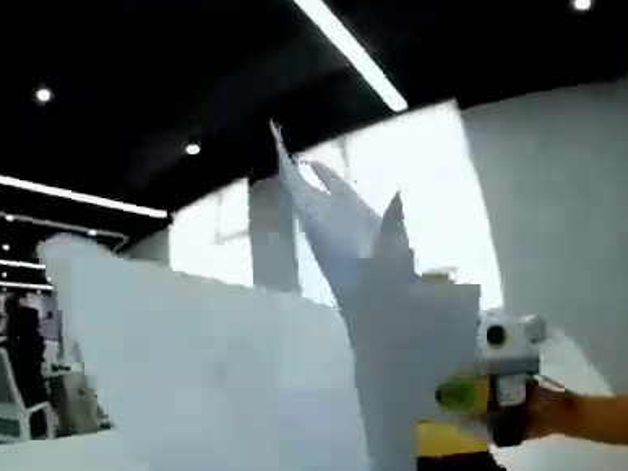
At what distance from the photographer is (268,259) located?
351.1 centimetres

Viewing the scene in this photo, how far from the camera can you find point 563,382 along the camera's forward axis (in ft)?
2.12

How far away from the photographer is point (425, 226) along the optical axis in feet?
8.58

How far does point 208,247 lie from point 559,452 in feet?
13.81

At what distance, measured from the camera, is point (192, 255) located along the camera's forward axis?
438.4 cm

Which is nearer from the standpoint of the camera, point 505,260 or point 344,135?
point 505,260

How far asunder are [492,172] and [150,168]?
143.62 inches

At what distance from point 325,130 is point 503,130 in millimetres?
1761

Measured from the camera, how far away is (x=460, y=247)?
2.42m

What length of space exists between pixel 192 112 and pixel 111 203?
68.65 inches

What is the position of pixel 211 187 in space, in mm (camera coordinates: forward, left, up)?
(4345, 1360, 629)

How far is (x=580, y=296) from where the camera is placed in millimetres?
1825

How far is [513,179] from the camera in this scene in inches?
88.28

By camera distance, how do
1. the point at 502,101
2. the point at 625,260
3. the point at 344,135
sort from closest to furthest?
the point at 625,260 < the point at 502,101 < the point at 344,135

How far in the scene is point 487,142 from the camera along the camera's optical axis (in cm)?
240.8

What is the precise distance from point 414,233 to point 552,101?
162.7 centimetres

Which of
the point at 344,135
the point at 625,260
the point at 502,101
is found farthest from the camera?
the point at 344,135

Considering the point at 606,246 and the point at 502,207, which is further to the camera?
the point at 502,207

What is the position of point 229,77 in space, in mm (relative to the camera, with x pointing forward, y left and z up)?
(2600, 758, 1307)

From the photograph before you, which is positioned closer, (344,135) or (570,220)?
(570,220)

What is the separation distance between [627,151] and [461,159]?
4.547ft

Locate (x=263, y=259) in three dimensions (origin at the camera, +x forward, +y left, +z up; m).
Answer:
(3.551, 0.528, -0.238)

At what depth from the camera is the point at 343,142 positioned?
3254 mm
